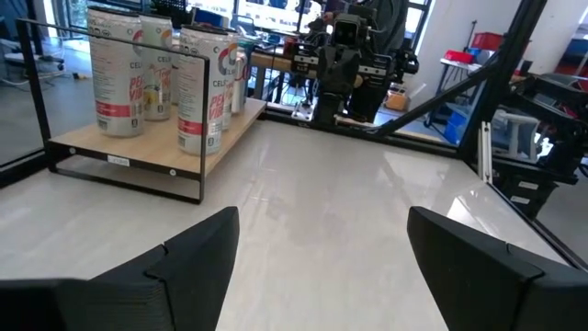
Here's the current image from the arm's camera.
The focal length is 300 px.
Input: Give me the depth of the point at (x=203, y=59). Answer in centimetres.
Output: 29.7 cm.
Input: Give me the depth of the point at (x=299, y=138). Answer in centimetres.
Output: 68.0 cm.
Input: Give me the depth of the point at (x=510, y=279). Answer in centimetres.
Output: 6.2 cm.
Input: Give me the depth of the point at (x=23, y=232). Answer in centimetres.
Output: 28.6 cm.
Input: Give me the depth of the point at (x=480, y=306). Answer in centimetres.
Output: 7.2 cm.
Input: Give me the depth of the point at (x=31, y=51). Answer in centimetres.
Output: 32.2 cm.
